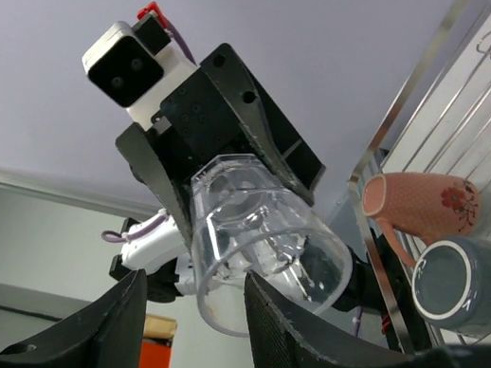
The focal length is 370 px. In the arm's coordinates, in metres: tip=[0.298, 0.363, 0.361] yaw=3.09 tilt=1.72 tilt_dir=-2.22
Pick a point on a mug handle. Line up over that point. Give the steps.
Mug handle: pixel (384, 224)
Spot straight below the gripper: (208, 263)
Offset right in the picture ≈ -0.010 m, after correcting for the viewing angle (in raw pixels, the point is right of the landing spot)
Offset up in the picture ≈ 0.273 m
Picture right, in the arm's axes = (cos(yaw), sin(yaw)) = (cos(3.09), sin(3.09)) = (-0.999, 0.052)
Picture up, in the arm's axes = (-sin(yaw), cos(yaw)) = (-0.052, -0.999)
Move = offset right * picture right + offset up * picture up = -0.010 * (-0.999, 0.052) + 0.273 * (-0.052, -0.999) = (-0.004, -0.273) m
Goal = tip + move = (0.298, 0.363) + (-0.004, -0.273) = (0.294, 0.090) m
Length of the move = sqrt((-0.004)^2 + (-0.273)^2) = 0.273 m
Lined up before the move (within 0.02 m)? 0.273 >= 0.02, so no
